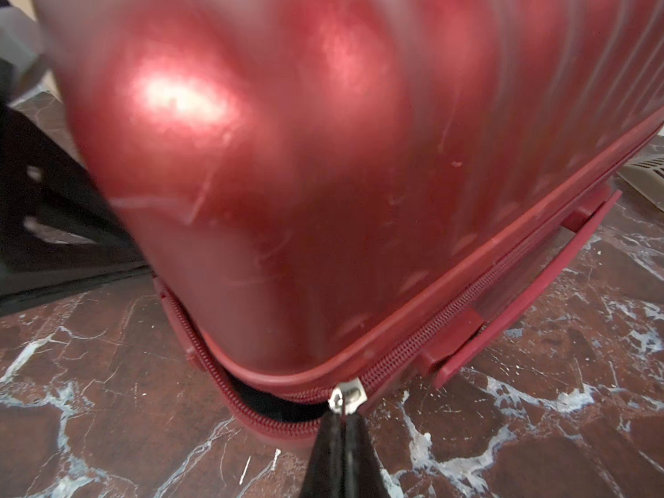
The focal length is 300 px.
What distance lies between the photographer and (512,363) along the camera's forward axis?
0.253 m

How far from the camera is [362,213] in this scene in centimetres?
6.4

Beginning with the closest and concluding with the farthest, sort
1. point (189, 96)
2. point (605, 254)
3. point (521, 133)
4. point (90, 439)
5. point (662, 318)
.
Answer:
point (189, 96), point (521, 133), point (90, 439), point (662, 318), point (605, 254)

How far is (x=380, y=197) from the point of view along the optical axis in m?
0.064

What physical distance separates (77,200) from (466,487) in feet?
0.913

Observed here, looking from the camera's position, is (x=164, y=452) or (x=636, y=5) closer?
(x=636, y=5)

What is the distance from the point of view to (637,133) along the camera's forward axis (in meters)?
0.168

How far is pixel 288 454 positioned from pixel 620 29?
0.868 ft

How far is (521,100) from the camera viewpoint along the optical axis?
0.074m

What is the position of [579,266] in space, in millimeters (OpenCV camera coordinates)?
(261, 17, 311)

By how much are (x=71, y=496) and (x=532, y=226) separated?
1.051 feet

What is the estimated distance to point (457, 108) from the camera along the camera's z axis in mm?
64

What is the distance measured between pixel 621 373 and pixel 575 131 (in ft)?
0.822

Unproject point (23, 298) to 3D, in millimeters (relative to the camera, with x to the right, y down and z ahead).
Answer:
(-118, 18, 119)

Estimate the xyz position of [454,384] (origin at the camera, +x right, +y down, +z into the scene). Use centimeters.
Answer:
(10.1, 10.4, 24.3)

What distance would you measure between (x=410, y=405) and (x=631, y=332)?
0.219m

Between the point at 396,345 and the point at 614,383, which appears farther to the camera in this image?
the point at 614,383

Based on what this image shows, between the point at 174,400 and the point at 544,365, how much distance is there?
0.306 metres

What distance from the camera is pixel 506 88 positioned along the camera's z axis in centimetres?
7.0

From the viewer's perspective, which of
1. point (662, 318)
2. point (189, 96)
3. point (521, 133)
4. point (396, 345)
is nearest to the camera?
point (189, 96)

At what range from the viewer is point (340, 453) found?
0.244 feet

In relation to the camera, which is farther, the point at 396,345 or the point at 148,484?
the point at 148,484

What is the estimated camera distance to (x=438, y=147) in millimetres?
66
